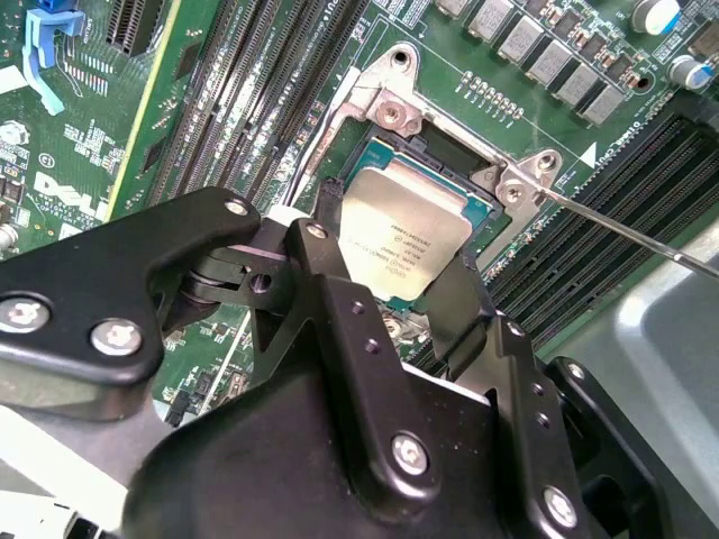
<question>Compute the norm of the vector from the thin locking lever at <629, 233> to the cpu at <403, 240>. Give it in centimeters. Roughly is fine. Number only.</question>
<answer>7</answer>
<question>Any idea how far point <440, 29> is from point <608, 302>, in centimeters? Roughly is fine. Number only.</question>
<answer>12</answer>
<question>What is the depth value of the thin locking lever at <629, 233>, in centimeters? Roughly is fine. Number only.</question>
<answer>11</answer>
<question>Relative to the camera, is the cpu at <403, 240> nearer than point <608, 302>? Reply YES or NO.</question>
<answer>YES</answer>
